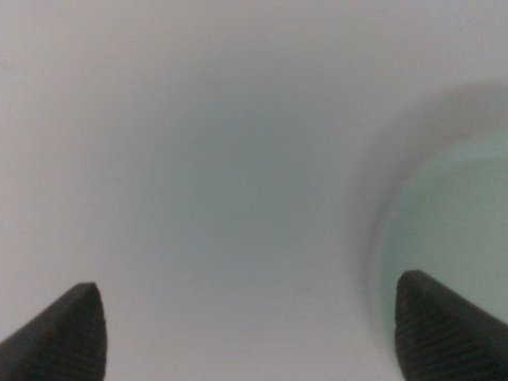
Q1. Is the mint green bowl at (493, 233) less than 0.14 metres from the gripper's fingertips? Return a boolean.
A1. false

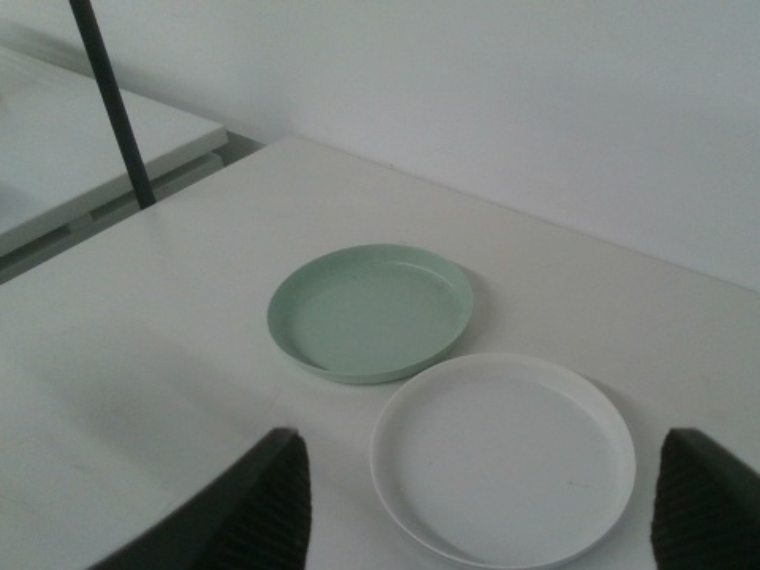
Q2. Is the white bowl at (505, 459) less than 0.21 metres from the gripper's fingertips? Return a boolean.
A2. false

